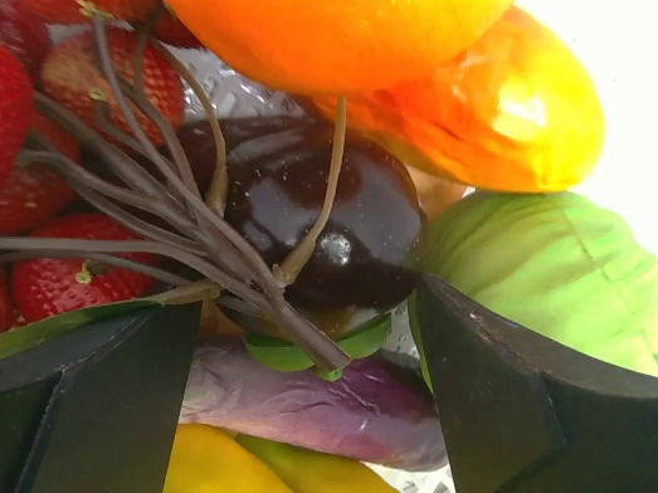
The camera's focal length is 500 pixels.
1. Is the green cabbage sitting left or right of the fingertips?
Right.
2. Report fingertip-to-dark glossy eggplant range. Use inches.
1.8in.
